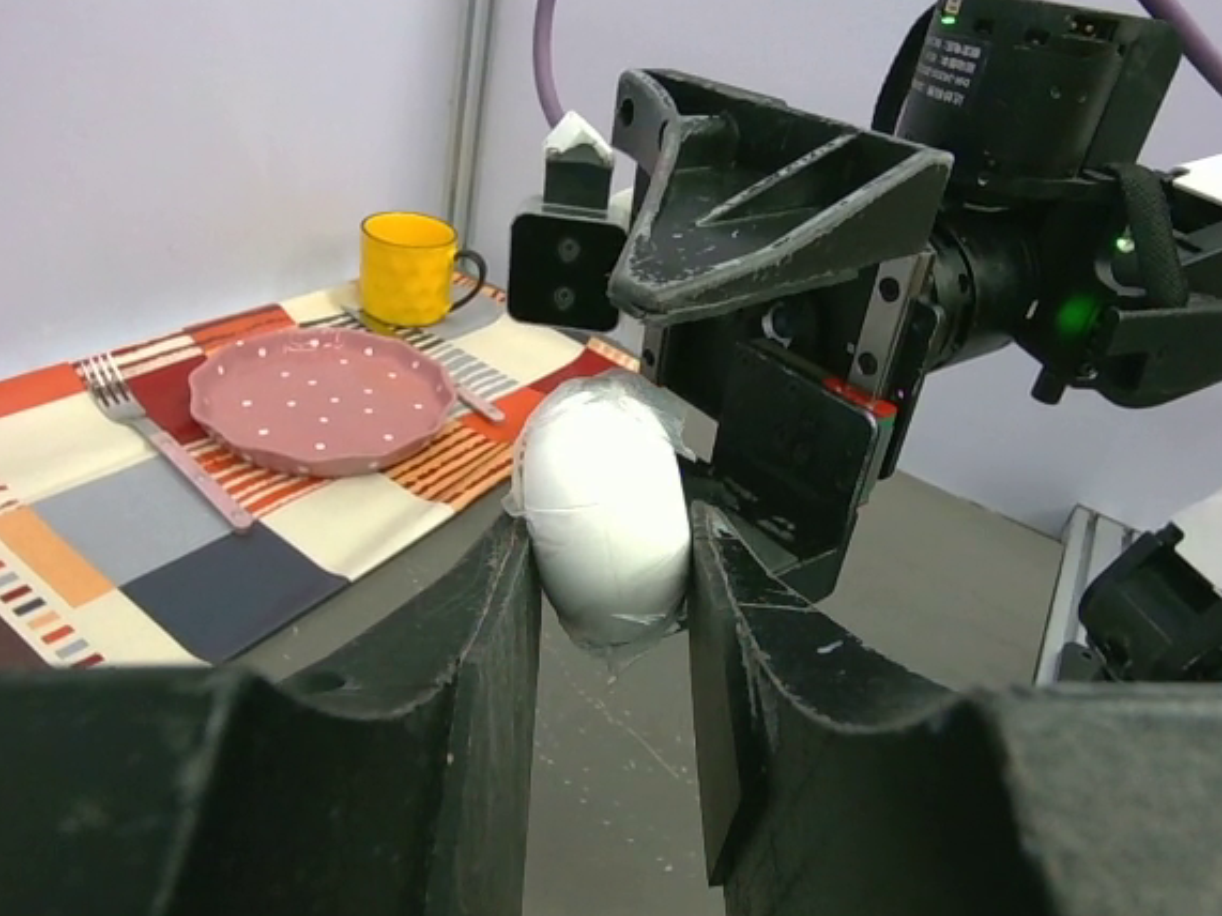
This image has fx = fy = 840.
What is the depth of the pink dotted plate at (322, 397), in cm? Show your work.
Physical span: about 19.4 cm
Edges: (191, 402), (459, 402)
Apparent span = 459 - 191 = 268 px
Distance from the camera = focal length * physical span / apparent span = 840 * 19.4 / 268 = 60.8 cm
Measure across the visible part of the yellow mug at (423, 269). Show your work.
Physical span: about 10.8 cm
Edges: (423, 217), (423, 324)
Apparent span = 324 - 217 = 107 px
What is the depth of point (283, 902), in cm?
4.1
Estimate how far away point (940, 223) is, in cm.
25.4
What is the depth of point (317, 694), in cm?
6.8
